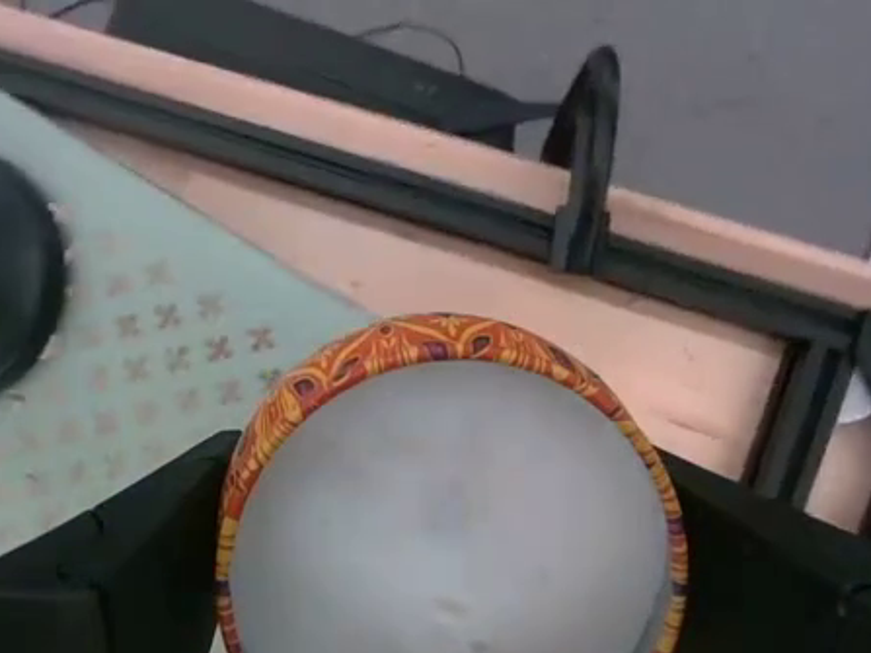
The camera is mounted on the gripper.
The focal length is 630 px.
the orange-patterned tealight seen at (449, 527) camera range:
8.4cm
